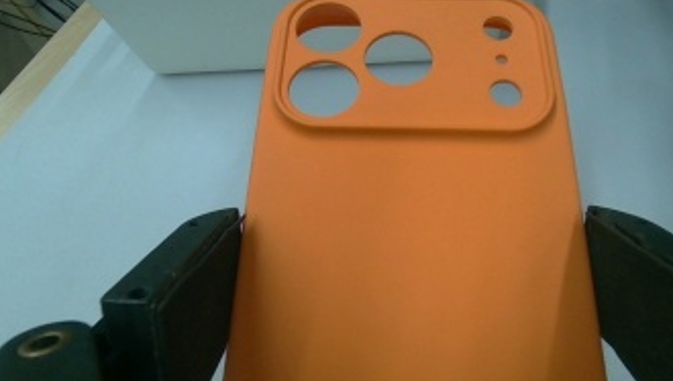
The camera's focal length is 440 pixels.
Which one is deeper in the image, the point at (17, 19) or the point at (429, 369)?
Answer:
The point at (17, 19), it's more distant.
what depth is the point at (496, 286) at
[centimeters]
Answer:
It's 8.1 cm away.
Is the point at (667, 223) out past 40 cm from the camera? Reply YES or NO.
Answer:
NO.
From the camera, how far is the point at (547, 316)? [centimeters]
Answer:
7.8 cm from the camera.
